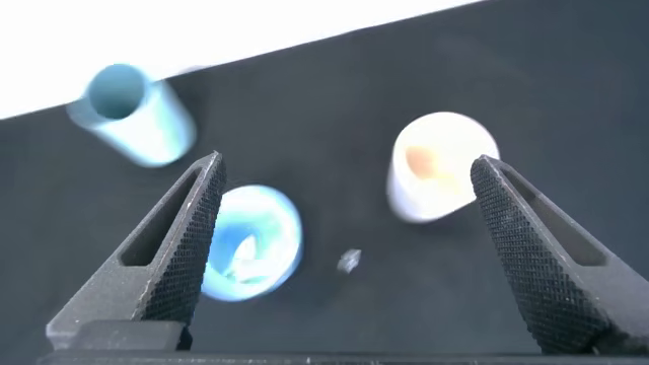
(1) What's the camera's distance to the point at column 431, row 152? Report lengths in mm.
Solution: 287 millimeters
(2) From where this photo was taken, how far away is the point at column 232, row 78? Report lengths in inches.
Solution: 16.5 inches
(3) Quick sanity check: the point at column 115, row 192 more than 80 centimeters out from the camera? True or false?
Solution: False
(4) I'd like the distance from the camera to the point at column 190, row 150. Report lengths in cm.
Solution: 38.1 centimeters
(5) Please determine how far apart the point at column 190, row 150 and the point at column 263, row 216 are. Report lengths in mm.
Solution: 167 millimeters
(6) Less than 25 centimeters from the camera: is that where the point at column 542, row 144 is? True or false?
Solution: False
